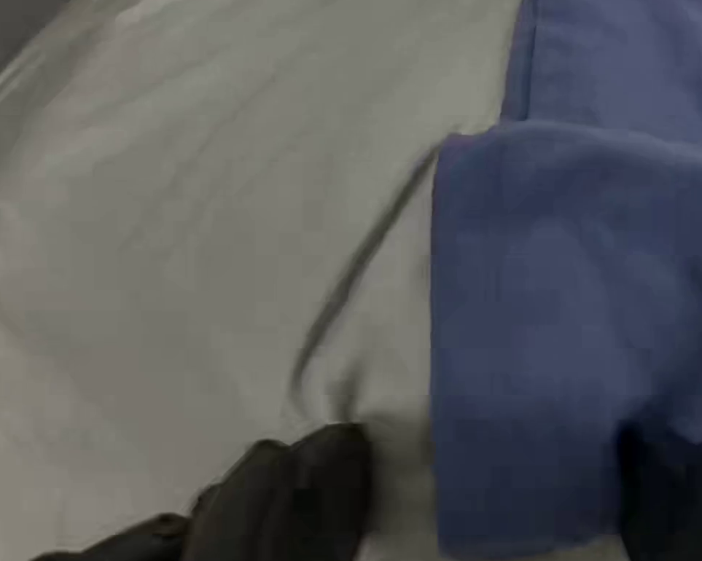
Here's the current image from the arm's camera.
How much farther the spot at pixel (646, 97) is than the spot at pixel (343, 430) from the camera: 0.02 metres.
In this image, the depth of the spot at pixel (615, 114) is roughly 0.13 metres.
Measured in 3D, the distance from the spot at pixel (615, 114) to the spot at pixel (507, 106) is 0.04 metres.
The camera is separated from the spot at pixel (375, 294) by 0.12 metres.
